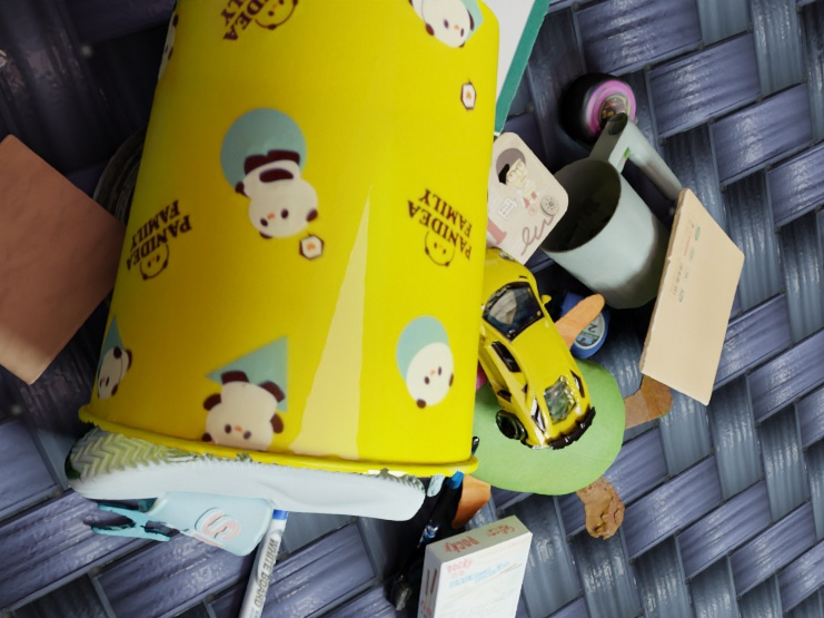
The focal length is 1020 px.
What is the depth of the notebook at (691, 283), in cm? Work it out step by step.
Edge pixels: (713, 218), (672, 390)
Real span ≈ 15.1 cm
Apparent span = √((713 - 672)² + (390 - 218)²) = 177 px
Distance = focal length × real span / apparent span = 1020 × 15.1 / 177 = 87.0 cm
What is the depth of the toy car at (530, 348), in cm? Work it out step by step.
Edge pixels: (491, 247), (555, 448)
Real span ≈ 15.0 cm
Apparent span = √((555 - 491)² + (448 - 247)²) = 211 px
Distance = focal length × real span / apparent span = 1020 × 15.0 / 211 = 72.5 cm
